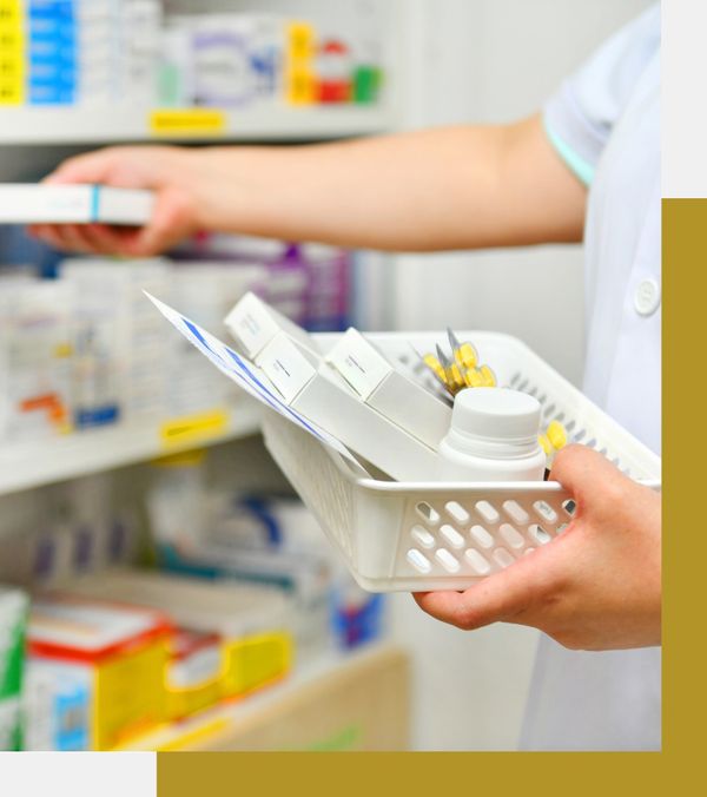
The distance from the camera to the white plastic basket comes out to 1.15 m.
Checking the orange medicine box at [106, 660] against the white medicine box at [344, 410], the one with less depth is the white medicine box.
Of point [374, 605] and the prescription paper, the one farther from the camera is point [374, 605].
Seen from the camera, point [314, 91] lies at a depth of 2.15 m.
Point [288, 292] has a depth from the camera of 2.14 m.
